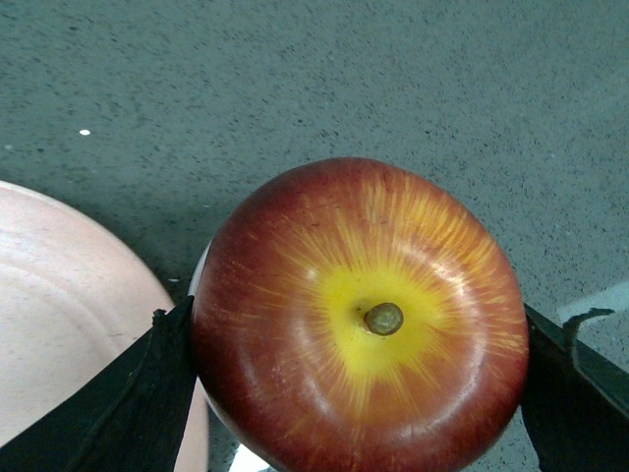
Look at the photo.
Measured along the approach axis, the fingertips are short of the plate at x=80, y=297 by 55 mm.
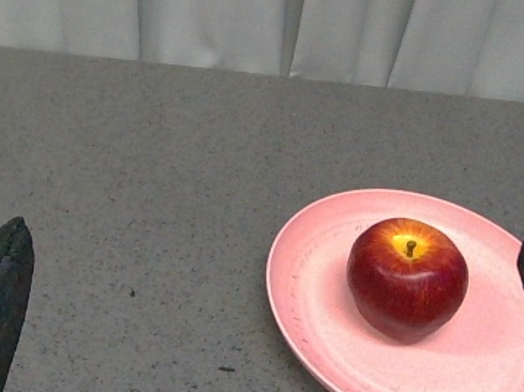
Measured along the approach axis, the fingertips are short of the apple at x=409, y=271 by 210 mm.
